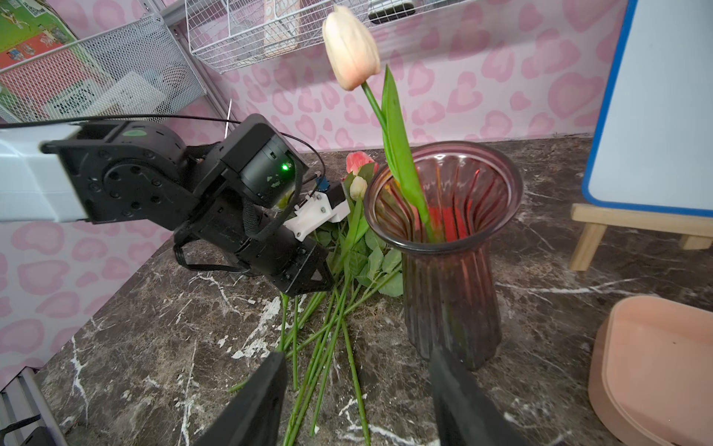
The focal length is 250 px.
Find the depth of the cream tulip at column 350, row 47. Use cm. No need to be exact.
15 cm

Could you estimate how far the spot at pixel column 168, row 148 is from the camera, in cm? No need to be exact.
19 cm

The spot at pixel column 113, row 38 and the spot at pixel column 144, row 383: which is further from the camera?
the spot at pixel column 113, row 38

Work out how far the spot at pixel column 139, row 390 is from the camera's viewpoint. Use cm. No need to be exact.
40 cm

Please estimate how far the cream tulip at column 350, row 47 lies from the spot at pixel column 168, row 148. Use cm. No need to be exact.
16 cm

